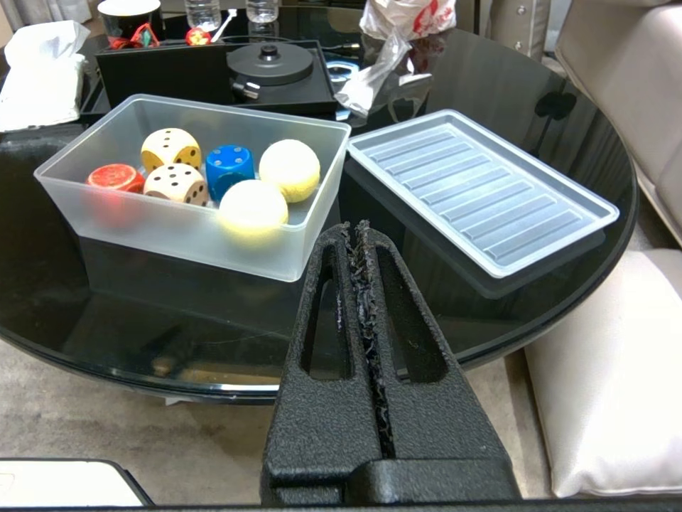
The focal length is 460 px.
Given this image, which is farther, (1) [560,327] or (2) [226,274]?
(1) [560,327]

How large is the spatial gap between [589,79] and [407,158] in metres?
0.973

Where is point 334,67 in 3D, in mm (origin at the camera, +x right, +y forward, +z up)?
(-14, 755, 302)

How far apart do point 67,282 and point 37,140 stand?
277 mm

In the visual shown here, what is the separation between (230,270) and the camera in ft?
1.395

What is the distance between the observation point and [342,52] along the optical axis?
2.660 ft

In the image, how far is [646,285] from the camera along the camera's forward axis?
84.2 centimetres

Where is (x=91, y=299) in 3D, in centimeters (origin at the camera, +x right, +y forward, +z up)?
(-21.7, 39.1, -3.8)

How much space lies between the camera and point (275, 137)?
48.9cm

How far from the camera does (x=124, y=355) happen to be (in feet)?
1.161

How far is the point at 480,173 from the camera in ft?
1.803

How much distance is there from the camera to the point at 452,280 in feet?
1.418

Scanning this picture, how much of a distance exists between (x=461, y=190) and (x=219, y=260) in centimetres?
27.4

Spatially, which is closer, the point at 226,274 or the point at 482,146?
the point at 226,274

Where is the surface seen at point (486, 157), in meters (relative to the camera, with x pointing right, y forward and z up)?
(0.172, 0.574, 0.118)

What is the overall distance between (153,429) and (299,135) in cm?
53.6

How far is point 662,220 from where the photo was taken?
1064 mm

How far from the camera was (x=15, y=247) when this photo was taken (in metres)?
0.431

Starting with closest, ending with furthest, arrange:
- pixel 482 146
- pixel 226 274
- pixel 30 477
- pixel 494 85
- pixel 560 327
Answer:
pixel 226 274 → pixel 30 477 → pixel 482 146 → pixel 494 85 → pixel 560 327

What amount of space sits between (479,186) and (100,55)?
0.473 meters

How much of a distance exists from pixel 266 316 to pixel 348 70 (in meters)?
0.507

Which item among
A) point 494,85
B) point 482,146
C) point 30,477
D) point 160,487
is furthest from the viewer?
point 494,85

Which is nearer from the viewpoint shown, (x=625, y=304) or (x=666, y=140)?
(x=625, y=304)
